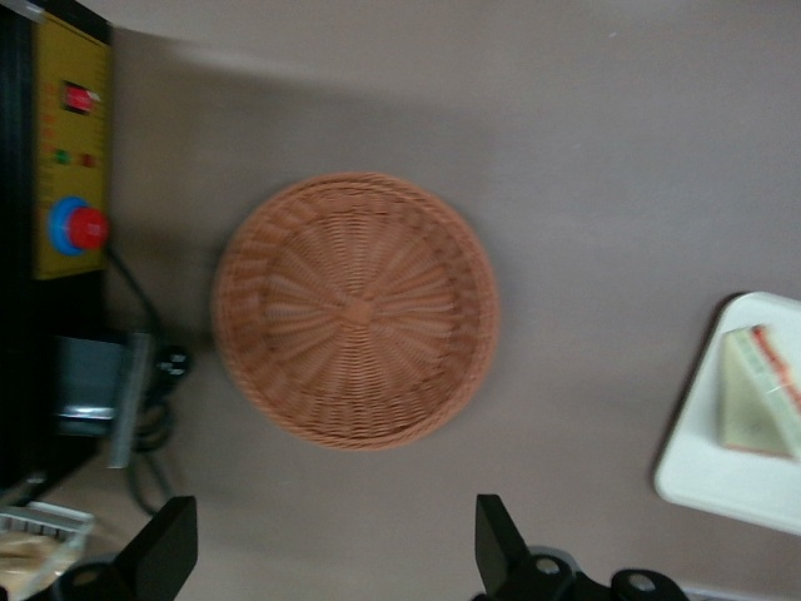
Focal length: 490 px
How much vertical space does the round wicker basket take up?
5.6 cm
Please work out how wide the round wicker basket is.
29.3 cm
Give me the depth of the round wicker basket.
53.5 cm
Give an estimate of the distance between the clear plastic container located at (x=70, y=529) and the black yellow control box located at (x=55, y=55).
52.9 cm
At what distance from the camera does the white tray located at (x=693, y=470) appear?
58.0 cm
